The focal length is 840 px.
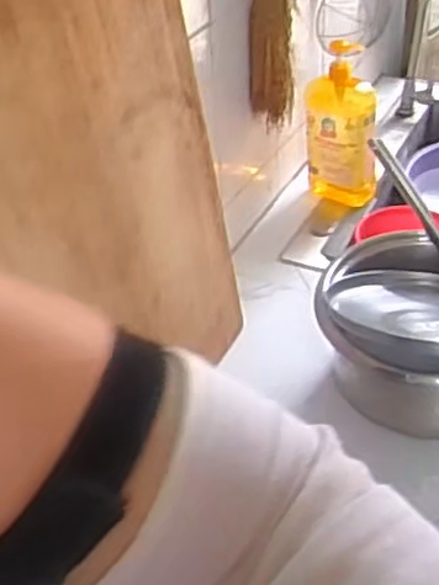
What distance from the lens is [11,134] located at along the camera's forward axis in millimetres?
768

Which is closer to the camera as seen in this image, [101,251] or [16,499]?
[16,499]

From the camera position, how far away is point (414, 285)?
110.2 cm

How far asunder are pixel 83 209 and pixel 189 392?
63.2 centimetres

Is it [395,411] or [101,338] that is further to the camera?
[395,411]

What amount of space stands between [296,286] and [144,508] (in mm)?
1124

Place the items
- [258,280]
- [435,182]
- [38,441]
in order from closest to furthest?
[38,441], [258,280], [435,182]

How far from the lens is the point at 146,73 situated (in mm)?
942

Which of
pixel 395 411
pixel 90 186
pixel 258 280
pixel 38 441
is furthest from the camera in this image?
pixel 258 280

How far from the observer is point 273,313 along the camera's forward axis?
135.0 cm

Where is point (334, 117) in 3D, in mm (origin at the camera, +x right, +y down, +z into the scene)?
(196, -299, 1407)

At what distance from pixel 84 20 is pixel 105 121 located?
10.5 cm

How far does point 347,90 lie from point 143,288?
625mm

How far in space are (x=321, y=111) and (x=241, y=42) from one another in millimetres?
252

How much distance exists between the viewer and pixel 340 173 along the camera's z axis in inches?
57.68

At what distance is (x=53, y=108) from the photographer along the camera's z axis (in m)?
0.807

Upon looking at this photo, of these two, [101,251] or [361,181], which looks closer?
[101,251]

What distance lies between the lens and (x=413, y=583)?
0.756 ft

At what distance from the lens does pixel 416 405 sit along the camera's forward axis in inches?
41.28

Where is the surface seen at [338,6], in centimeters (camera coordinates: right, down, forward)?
(21.4, -51.8, 147.9)

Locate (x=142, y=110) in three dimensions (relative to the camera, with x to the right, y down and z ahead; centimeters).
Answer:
(-8.5, -20.4, 94.2)

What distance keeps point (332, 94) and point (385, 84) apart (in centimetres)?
50.1

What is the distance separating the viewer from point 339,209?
1.472 metres
